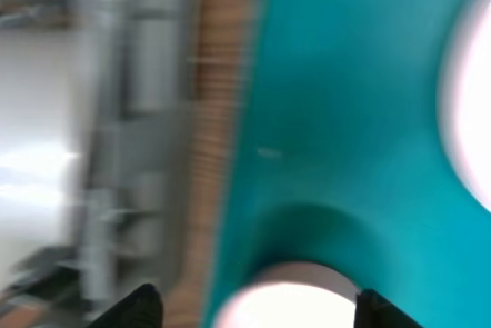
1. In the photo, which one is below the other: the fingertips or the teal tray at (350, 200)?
the fingertips
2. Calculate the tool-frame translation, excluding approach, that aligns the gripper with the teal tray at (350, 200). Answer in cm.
right 6.3 / down 5.2
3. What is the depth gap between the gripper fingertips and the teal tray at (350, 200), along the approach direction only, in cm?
14.4
